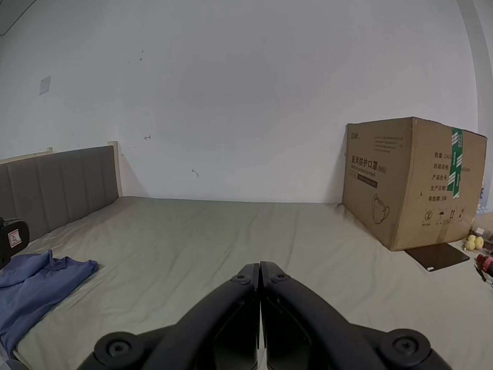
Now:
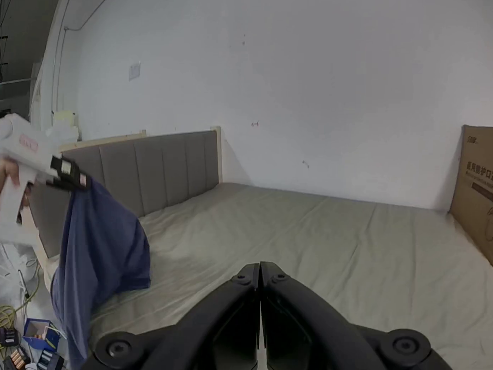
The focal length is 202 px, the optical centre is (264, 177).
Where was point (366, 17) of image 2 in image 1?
[255, 31]
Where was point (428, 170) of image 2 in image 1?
[313, 168]
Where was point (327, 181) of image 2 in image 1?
[216, 187]
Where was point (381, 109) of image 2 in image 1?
[262, 116]
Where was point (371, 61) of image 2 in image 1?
[254, 72]
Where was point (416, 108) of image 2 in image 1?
[297, 112]
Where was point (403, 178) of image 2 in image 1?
[288, 178]
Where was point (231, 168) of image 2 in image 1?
[129, 182]
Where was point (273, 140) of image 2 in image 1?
[164, 151]
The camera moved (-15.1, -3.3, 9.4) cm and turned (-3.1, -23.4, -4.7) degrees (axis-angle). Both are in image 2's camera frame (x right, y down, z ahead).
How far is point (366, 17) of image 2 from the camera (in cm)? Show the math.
Same point in image 1: (255, 31)
Lens distortion: too large to triangulate
Depth ≈ 78.2 cm
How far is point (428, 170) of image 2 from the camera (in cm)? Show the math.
Same point in image 1: (313, 168)
Lens distortion: too large to triangulate
Depth ≈ 86.0 cm
